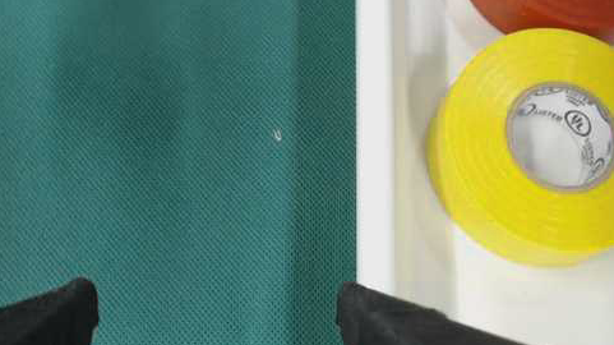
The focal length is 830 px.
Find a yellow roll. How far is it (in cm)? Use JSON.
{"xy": [531, 221], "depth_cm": 24.5}
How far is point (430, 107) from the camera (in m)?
0.273
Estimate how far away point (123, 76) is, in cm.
26.8
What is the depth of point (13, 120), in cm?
26.2
